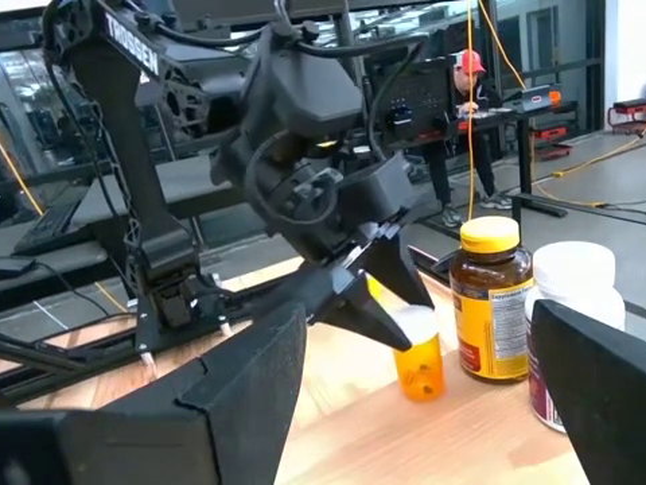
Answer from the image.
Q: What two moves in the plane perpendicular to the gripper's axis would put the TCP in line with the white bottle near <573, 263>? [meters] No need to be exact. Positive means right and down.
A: 0.11, 0.06
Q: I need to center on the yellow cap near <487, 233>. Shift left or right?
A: right
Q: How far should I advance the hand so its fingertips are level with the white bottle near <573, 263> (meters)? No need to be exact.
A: 0.17
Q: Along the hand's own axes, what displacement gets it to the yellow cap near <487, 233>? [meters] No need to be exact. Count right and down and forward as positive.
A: 0.07, 0.06, 0.23
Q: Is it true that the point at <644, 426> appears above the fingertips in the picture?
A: no
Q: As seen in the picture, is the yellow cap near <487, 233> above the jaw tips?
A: yes
